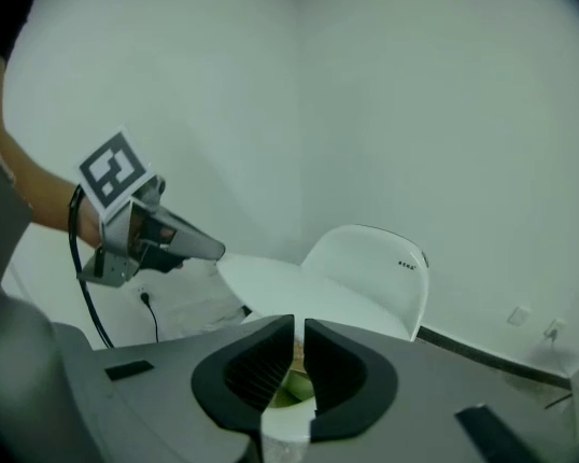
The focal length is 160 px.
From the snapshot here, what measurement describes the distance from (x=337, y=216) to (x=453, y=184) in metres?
0.528

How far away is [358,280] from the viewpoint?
43.6cm

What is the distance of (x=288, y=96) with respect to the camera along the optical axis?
71.9 cm

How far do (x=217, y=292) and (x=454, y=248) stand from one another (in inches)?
40.78

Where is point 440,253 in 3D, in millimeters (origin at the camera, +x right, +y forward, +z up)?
(576, 467, -78)

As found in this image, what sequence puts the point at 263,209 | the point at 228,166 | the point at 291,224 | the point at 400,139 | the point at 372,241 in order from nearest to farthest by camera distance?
the point at 372,241, the point at 400,139, the point at 228,166, the point at 263,209, the point at 291,224

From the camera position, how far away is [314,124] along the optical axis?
75.0cm

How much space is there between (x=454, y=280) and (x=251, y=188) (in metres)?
0.963

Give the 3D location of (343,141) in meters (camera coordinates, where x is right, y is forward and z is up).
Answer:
(0.239, 0.664, 0.413)

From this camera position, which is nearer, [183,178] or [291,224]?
[183,178]

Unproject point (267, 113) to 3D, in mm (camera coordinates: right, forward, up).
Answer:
(-114, 687, 562)

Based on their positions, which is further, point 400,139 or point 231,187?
point 231,187

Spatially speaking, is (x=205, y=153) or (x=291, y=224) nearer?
(x=205, y=153)

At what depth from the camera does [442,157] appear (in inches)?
15.30

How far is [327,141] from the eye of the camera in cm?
72.6

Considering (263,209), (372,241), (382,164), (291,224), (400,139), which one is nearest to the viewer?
(372,241)

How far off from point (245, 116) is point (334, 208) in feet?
1.966

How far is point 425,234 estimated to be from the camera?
0.502m

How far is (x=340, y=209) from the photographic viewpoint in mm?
778

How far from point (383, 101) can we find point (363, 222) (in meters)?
0.522

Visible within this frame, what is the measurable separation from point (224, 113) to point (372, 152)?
0.629 metres

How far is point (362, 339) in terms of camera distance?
68 mm

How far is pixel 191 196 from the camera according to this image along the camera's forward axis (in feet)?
1.947
